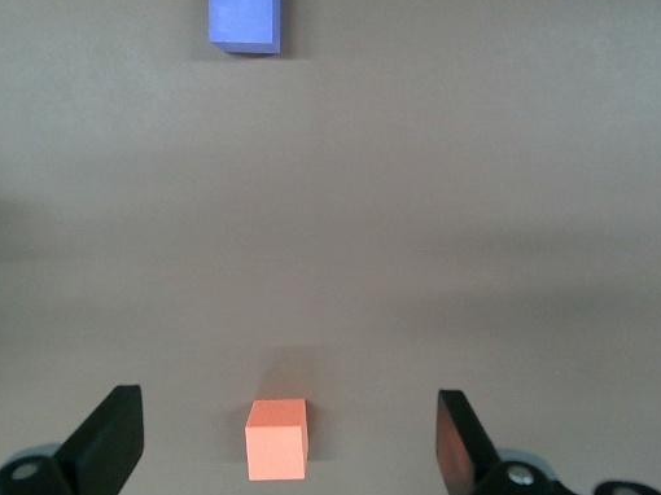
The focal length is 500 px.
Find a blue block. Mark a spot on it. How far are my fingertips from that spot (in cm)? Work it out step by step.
Where the fingertips would meet: at (294, 398), depth ≈ 16.4 cm
Blue block: at (244, 3), depth ≈ 45.5 cm
Ahead = object depth - fingertip depth = 45.5 - 16.4 = 29.1 cm
Right of the fingertips ≈ -6.5 cm
Down from the fingertips ≈ -25.4 cm
Straight-line distance = √(ahead² + right² + down²) = √(29.1² + (-6.5)² + (-25.4)²) = 39.2 cm
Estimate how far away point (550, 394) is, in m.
0.579
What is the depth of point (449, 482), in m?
0.132
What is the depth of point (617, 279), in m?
0.555
